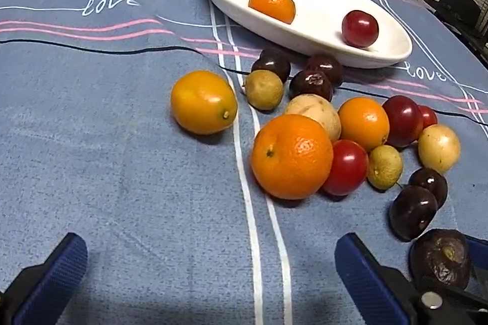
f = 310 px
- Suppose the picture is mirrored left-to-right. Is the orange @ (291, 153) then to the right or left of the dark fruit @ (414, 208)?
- right
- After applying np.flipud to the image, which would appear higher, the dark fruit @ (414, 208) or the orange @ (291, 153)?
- the dark fruit
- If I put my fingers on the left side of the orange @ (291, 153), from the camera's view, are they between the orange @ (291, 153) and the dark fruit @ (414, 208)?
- no
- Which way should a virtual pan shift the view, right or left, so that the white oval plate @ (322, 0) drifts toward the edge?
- left
